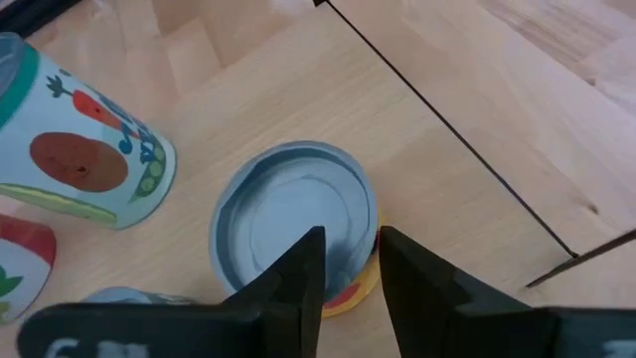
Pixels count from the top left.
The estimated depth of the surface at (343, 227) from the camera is 11 cm.
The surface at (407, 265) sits 8 cm from the camera.
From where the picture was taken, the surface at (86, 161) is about 14 cm away.
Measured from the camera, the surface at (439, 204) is 13 cm away.
